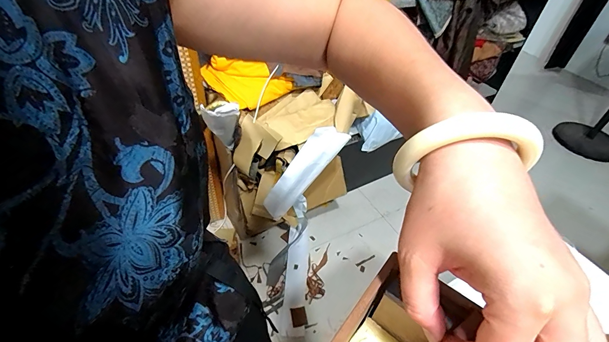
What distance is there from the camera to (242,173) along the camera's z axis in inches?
38.77

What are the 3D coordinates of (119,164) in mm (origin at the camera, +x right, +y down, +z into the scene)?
(-114, -4, 195)

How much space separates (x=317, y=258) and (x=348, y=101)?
0.59 metres

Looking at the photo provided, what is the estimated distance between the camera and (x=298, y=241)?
1.22 metres

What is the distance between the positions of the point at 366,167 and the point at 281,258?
516mm

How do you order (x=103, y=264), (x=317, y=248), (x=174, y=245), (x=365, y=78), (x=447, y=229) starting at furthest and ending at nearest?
(x=317, y=248) → (x=365, y=78) → (x=174, y=245) → (x=103, y=264) → (x=447, y=229)

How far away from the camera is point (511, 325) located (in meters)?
0.13

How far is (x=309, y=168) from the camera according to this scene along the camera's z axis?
922mm

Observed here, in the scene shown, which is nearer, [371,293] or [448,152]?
[448,152]

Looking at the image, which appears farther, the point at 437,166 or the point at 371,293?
the point at 371,293

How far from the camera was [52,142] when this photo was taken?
158 mm

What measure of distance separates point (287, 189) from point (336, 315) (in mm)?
468

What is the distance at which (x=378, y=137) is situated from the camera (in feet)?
3.75

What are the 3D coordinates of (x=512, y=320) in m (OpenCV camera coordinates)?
(0.087, 0.062, 0.131)

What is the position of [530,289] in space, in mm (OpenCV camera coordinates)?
(92, 48, 129)

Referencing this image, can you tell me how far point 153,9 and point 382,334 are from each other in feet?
0.88

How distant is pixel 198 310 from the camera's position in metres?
0.39

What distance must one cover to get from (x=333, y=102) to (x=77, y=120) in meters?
0.88

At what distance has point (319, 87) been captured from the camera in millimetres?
1019

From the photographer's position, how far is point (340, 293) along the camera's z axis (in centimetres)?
109.6

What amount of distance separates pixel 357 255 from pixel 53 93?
3.835 ft

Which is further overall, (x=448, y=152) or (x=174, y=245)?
(x=174, y=245)

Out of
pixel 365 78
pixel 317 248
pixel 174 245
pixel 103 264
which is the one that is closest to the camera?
pixel 103 264
